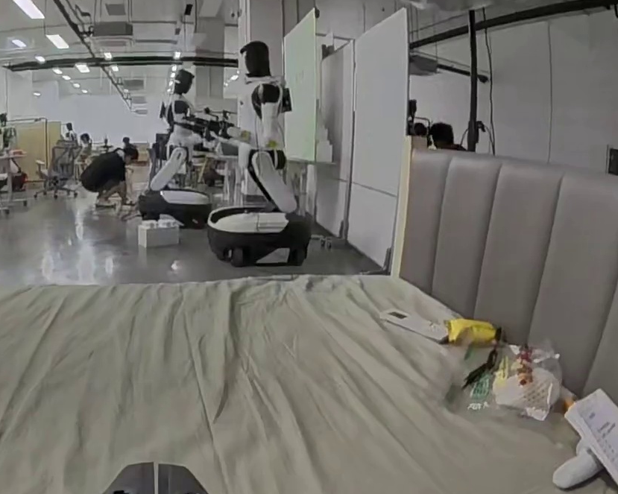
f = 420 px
farther target (the surface at <42, 56>, the surface at <326, 349>)	the surface at <42, 56>
the surface at <449, 307> compared to the surface at <326, 115>, nearer	the surface at <449, 307>
the surface at <16, 114> vs the surface at <392, 58> closest	the surface at <392, 58>
